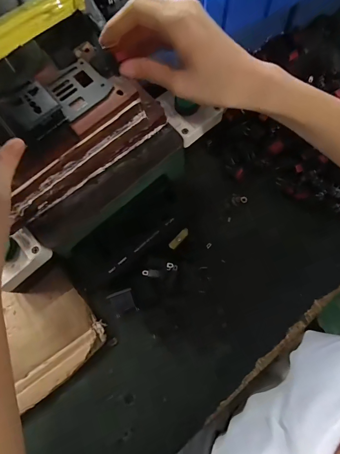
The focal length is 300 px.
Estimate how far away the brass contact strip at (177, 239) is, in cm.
35.5
